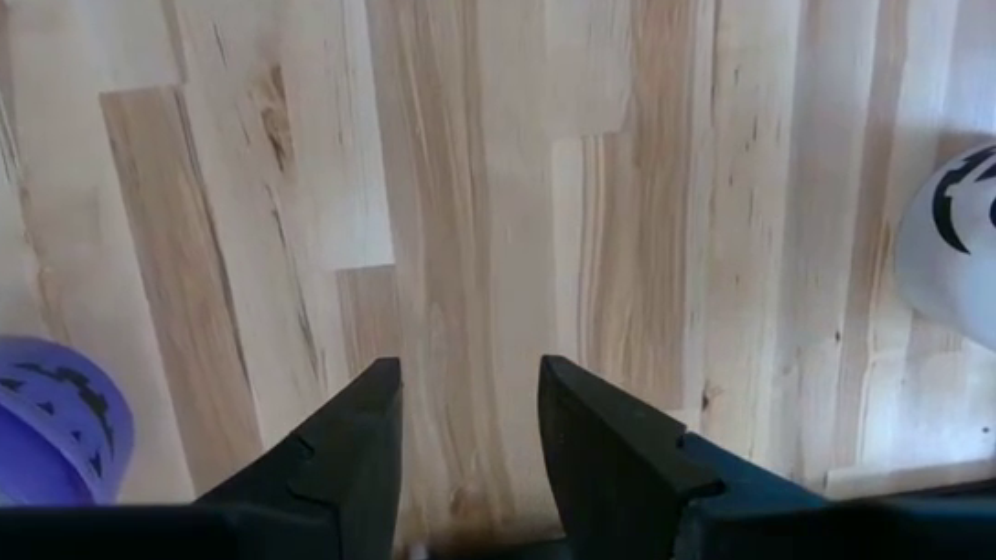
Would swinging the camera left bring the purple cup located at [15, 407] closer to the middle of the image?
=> Yes.
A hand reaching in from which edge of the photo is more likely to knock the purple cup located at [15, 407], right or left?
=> Left.
